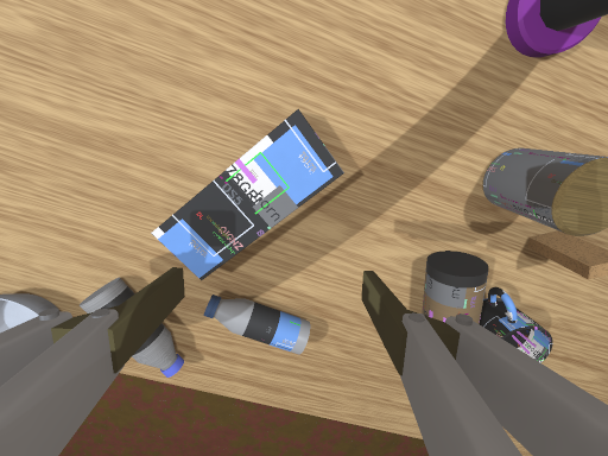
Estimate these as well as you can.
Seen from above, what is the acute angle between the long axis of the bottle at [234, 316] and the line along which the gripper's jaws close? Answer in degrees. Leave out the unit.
22

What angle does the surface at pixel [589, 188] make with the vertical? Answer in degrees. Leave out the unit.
90

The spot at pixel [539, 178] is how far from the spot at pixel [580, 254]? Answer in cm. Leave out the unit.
13.4

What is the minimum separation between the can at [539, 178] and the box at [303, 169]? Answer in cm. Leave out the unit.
18.2

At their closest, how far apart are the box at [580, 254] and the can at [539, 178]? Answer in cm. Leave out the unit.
5.8

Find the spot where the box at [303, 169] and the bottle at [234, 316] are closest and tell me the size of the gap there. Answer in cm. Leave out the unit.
3.4

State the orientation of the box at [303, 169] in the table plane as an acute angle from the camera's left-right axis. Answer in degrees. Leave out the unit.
38

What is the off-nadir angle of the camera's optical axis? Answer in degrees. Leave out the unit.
21

